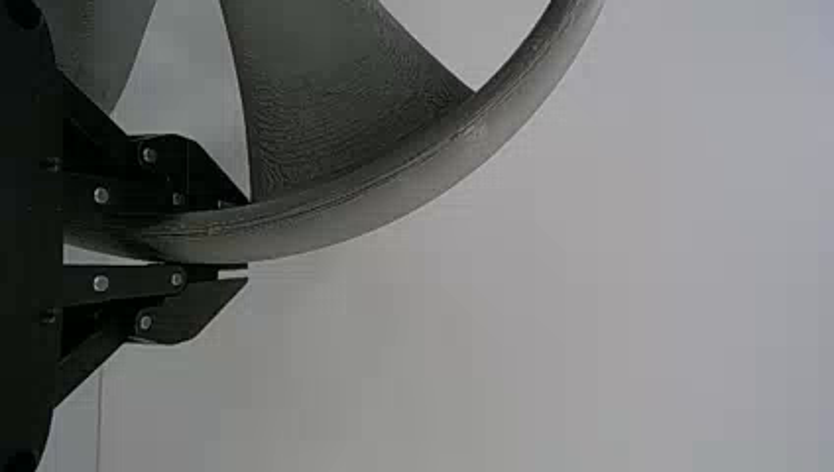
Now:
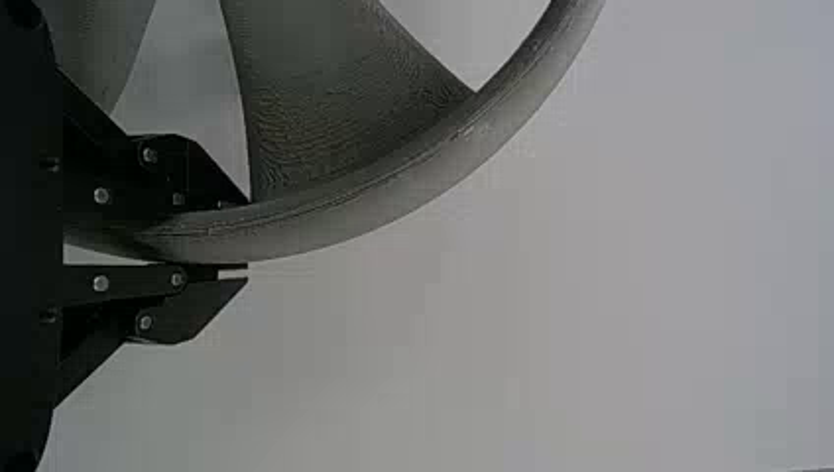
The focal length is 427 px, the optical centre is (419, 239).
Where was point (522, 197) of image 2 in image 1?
[554, 274]
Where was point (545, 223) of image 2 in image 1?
[575, 297]
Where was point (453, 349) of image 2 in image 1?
[494, 408]
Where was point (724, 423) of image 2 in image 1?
out of view
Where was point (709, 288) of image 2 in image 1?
[717, 356]
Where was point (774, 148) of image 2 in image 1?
[771, 234]
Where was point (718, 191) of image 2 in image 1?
[724, 271]
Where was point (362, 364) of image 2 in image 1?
[414, 421]
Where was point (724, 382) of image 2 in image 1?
[733, 441]
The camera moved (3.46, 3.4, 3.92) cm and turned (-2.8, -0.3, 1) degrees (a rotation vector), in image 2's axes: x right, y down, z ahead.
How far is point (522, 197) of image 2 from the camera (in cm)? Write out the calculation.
Match in image 1: (554, 274)
Lens distortion: small
Corrected for the turn = (554, 274) rotated by (2.8, 0.3, -1) degrees = (557, 251)
Disparity in y = 251 - 197 = 54 px
Pixels from centre = 251 - 239 = 12 px
Depth = (focal length · move down - pixels from centre · move ahead) / disparity = (427 · 3.4 - 12 · 3.92) / 54 = (1451.8 - 47.04) / 54 = 1404.76 / 54 = 26.0 cm
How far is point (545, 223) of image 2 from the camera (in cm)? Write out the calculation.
Match in image 1: (575, 297)
Lens distortion: small
Corrected for the turn = (575, 297) rotated by (2.8, 0.3, -1) degrees = (578, 273)
Disparity in y = 273 - 223 = 50 px
Pixels from centre = 273 - 239 = 34 px
Depth = (focal length · move down - pixels from centre · move ahead) / disparity = (427 · 3.4 - 34 · 3.92) / 50 = (1451.8 - 133.28) / 50 = 1318.52 / 50 = 26.4 cm
